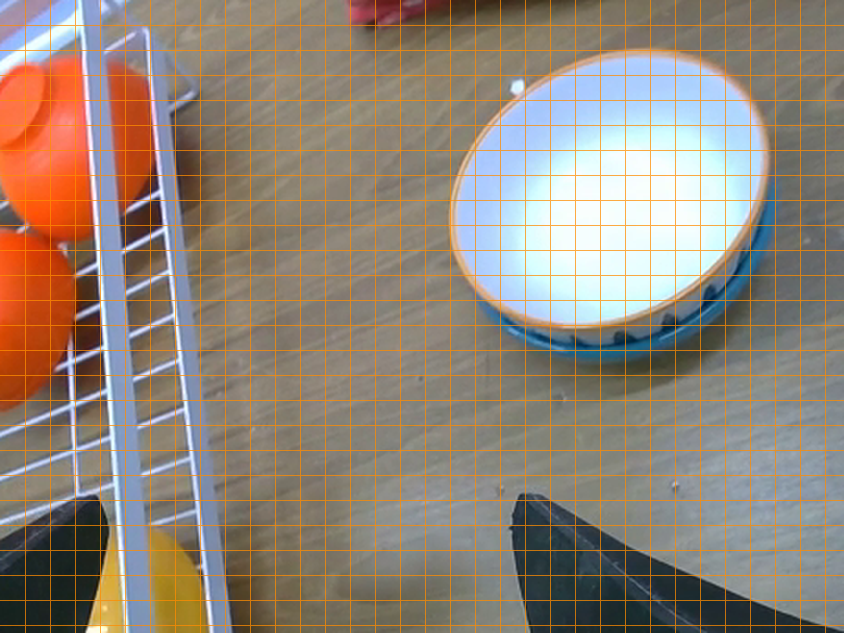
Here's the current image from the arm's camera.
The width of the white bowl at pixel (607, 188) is 4 inches.
